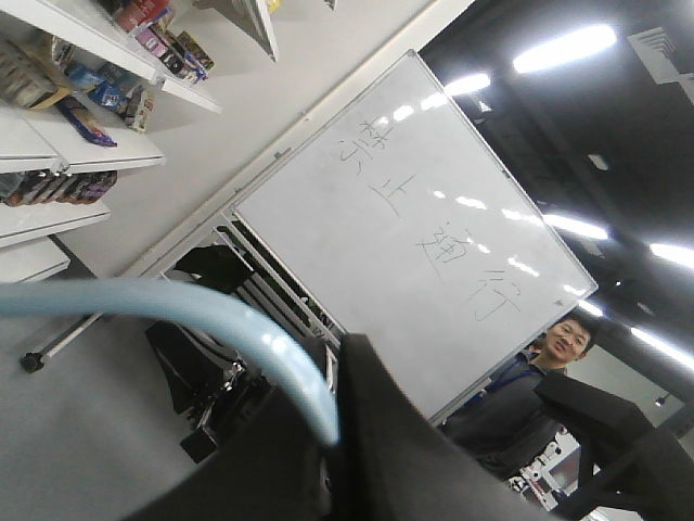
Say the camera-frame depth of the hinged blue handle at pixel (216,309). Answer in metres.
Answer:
0.080 m.
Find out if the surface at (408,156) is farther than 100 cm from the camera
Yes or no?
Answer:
Yes.
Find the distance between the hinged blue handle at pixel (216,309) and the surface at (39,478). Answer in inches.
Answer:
69.3 in.
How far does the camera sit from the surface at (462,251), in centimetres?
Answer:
202.2 cm.
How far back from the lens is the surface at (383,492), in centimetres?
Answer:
6.5 cm.
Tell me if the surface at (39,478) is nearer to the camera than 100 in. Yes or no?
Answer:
Yes.
